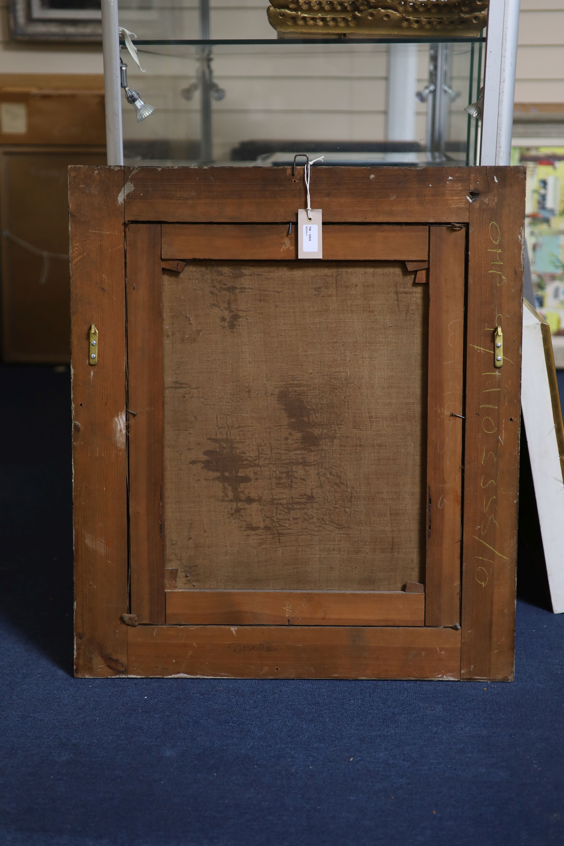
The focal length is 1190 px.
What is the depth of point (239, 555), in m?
2.135
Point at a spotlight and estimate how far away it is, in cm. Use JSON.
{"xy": [133, 95], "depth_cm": 218.5}
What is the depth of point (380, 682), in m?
2.135
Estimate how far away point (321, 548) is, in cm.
213.0
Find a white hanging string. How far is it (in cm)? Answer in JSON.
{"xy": [308, 183], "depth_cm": 202.8}
